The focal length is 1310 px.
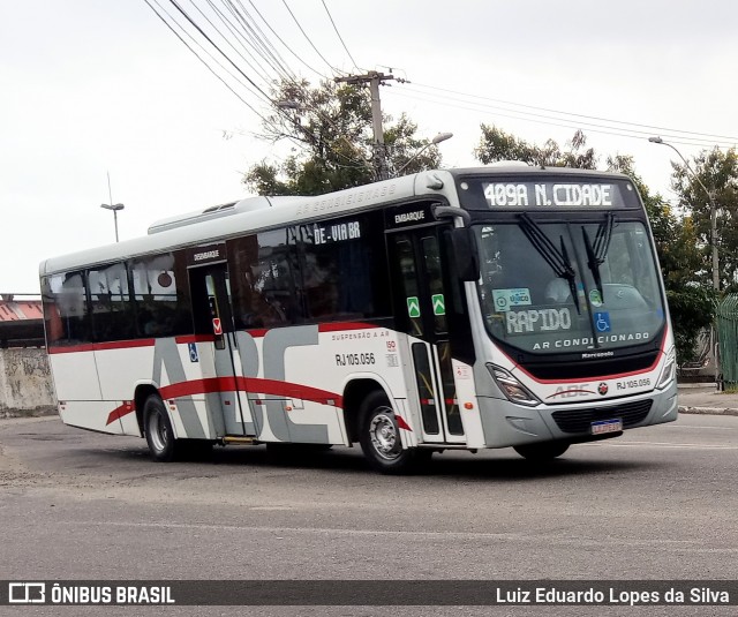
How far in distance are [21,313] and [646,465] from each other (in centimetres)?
3937

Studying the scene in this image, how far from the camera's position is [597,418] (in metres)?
13.2

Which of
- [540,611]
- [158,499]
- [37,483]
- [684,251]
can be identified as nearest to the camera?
[540,611]

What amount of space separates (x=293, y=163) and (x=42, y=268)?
111 feet

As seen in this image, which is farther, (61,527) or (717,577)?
(61,527)

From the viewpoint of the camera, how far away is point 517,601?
7.32 meters

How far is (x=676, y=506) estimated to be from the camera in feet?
34.1

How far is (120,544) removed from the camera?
1033 cm

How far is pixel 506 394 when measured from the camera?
1282 cm

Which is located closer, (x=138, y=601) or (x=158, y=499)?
(x=138, y=601)

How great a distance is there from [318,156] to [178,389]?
3706 centimetres

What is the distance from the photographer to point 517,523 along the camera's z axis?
10.1m

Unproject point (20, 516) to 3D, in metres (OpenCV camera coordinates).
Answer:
(-3.39, 2.02, 12.73)

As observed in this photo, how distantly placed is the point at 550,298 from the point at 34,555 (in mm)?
5764

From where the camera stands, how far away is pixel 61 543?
1060 centimetres

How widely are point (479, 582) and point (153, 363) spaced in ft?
39.2

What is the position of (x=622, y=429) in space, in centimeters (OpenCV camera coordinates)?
(259, 124, 1338)

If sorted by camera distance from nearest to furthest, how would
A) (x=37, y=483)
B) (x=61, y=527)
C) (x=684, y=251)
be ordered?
(x=61, y=527) → (x=37, y=483) → (x=684, y=251)

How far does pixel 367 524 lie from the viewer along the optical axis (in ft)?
35.0

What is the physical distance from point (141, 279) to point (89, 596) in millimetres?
11410

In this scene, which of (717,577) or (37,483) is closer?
(717,577)

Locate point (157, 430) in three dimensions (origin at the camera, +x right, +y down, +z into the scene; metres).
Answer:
(-3.16, 1.83, 19.56)

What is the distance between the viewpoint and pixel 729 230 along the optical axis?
6388 cm
